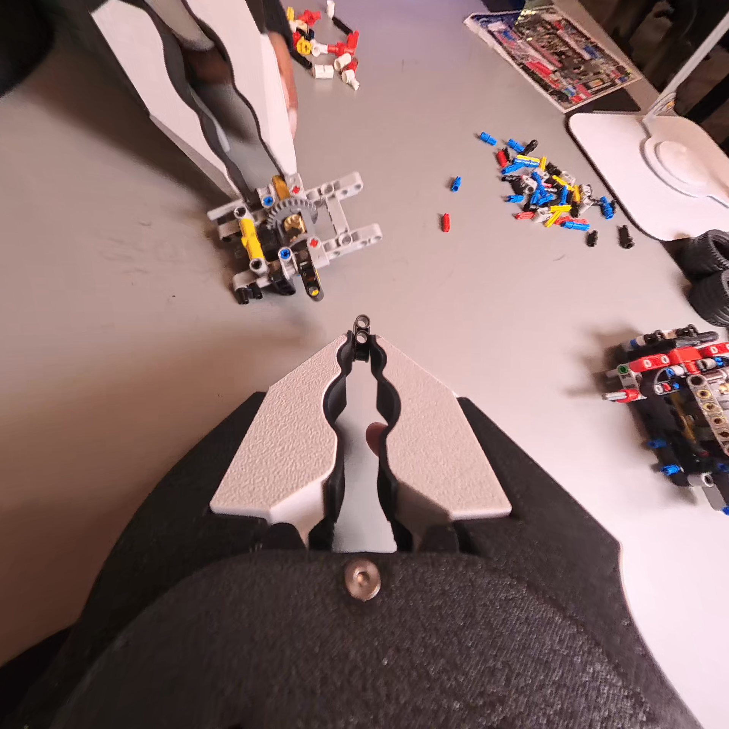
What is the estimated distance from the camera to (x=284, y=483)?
68 millimetres

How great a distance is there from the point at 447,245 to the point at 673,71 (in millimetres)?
1912

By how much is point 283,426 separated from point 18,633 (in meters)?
0.133

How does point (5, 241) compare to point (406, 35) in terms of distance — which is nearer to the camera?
point (5, 241)

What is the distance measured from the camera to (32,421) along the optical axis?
13.4cm

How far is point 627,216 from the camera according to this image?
0.936ft

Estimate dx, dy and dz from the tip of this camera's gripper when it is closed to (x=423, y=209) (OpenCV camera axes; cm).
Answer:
(4.5, -10.4, 8.0)

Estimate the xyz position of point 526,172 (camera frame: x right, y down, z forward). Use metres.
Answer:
(0.146, -0.173, 0.276)

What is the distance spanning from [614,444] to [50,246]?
34.5cm

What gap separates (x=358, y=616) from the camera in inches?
1.79

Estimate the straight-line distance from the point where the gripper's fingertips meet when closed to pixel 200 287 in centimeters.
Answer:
9.9

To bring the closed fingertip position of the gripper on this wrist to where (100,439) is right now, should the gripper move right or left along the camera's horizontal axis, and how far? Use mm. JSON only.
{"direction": "left", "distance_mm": 118}

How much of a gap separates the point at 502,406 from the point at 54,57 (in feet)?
1.231

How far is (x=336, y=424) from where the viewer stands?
162mm

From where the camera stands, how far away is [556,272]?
9.38 inches

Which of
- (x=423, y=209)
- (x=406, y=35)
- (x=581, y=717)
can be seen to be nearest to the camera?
(x=581, y=717)

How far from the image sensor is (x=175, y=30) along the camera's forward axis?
0.515 feet

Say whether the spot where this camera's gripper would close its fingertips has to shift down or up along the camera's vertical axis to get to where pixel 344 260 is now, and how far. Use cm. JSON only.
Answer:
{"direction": "up", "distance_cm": 5.4}

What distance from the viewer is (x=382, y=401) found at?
10.8 centimetres

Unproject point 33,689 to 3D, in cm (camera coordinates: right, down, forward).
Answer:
(-10.3, 10.2, 9.5)

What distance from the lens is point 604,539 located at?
16.9 centimetres

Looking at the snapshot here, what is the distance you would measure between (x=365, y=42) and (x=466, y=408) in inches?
15.10

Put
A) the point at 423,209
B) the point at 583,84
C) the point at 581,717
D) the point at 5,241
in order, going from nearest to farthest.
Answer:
the point at 581,717 → the point at 5,241 → the point at 423,209 → the point at 583,84

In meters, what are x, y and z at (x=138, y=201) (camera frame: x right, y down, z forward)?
(-0.135, -0.097, 0.182)

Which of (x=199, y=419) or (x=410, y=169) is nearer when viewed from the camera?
(x=199, y=419)

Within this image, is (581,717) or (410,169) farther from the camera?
(410,169)

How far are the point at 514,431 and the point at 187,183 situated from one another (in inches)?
10.03
